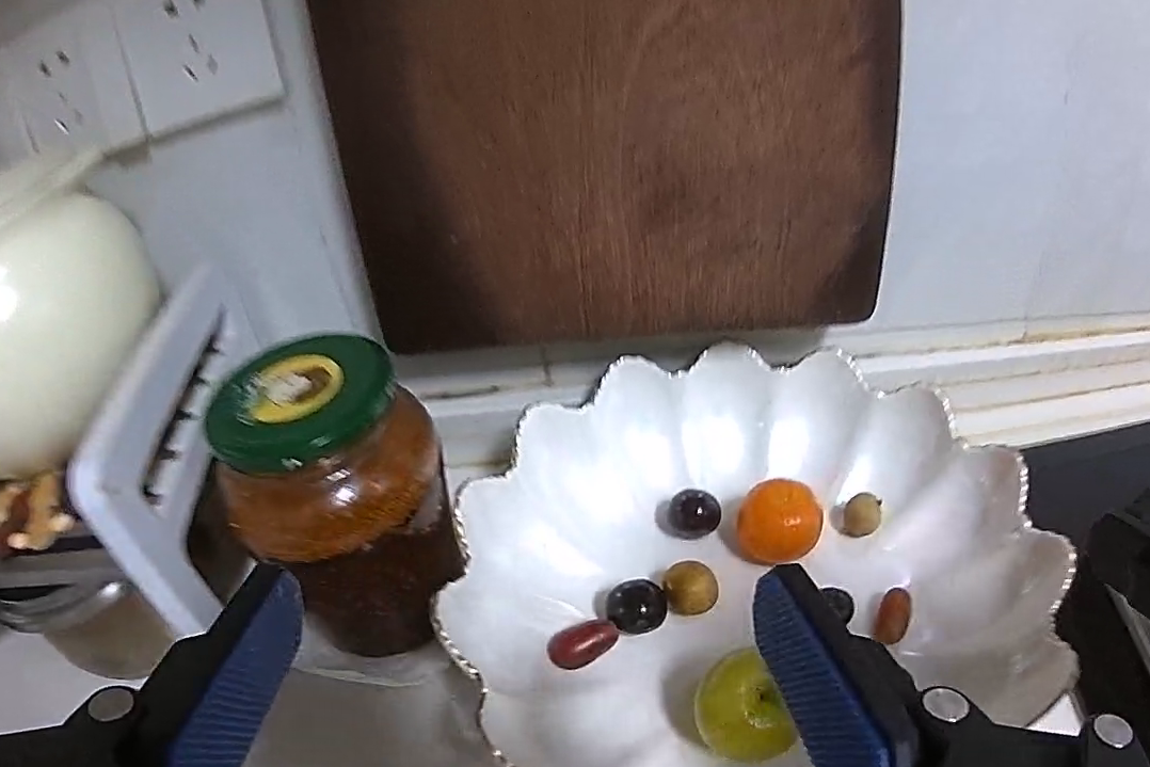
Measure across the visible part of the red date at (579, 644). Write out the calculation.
True span: about 3.3 cm
Opposite edges: (551, 663), (612, 623)
Apparent span = sqrt((612 - 551)^2 + (663 - 623)^2) = 73 px
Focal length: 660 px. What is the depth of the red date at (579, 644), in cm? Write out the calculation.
Distance from the camera = focal length * true span / apparent span = 660 * 3.3 / 73 = 29.8 cm
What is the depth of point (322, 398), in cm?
24.4
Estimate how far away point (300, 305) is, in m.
0.362
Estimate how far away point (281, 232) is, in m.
0.333
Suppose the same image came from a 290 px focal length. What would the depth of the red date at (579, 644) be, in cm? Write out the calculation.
Distance from the camera = focal length * true span / apparent span = 290 * 3.3 / 73 = 13.1 cm
